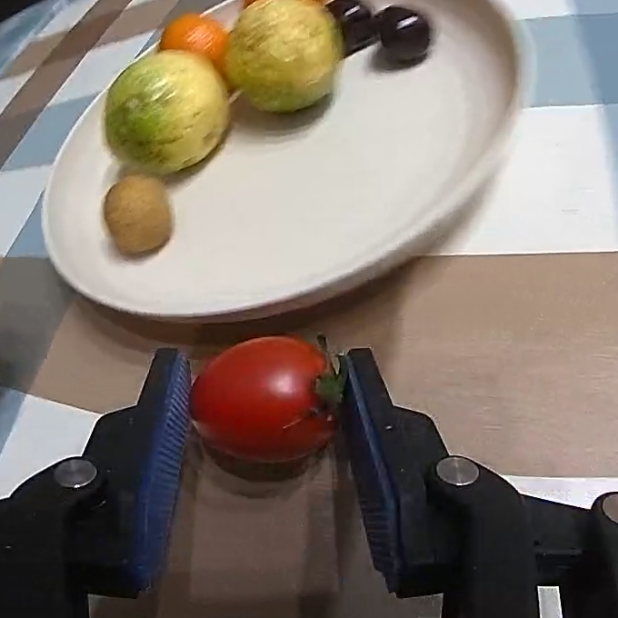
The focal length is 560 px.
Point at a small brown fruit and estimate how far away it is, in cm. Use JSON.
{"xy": [137, 207], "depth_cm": 19.2}
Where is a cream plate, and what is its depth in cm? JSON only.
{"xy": [309, 204], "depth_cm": 19.0}
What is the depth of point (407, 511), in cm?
6.9
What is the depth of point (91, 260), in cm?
19.9
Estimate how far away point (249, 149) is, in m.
0.222
